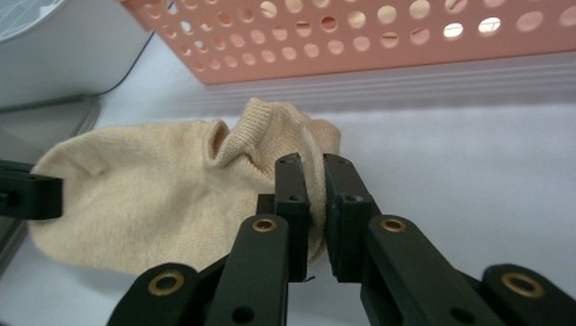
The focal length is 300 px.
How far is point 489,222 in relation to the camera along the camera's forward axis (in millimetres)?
117

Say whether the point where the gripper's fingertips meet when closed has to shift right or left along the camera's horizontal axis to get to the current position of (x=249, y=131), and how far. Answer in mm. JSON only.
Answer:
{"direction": "left", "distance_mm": 25}

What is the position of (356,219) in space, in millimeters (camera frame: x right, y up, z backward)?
(18, -15, -76)

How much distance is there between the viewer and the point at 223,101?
22.1 cm

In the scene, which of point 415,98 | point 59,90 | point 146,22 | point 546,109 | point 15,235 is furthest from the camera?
point 59,90

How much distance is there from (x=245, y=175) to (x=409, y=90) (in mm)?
104

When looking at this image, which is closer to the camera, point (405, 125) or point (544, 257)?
point (544, 257)

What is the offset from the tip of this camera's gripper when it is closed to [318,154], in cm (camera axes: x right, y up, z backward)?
(0.3, 1.0, -0.2)

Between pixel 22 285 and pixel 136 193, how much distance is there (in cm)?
12.7

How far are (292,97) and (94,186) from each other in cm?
13.0

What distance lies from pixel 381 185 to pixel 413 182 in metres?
0.015

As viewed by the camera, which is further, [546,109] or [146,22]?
[146,22]

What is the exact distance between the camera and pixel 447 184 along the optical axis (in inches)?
5.15

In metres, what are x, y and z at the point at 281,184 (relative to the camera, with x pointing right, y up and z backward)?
(-0.002, -0.006, -0.087)

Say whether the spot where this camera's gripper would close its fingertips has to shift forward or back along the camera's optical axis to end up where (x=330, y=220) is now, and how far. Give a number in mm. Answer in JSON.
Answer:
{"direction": "back", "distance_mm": 28}

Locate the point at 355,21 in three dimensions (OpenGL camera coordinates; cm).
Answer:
(3.5, 7.4, -15.3)

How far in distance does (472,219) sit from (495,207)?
1.0 centimetres

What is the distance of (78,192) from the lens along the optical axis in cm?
16.4

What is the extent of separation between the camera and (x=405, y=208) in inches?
5.19

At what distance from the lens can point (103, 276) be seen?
0.175 metres

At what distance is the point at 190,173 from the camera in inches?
5.95

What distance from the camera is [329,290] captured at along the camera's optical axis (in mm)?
125

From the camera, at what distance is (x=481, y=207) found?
0.121m

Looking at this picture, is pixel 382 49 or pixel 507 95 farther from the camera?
pixel 382 49

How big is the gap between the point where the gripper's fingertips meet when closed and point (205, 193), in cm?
6.1

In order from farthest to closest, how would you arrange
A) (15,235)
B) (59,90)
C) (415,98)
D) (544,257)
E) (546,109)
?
(59,90)
(15,235)
(415,98)
(546,109)
(544,257)

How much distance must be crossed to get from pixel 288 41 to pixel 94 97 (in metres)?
0.227
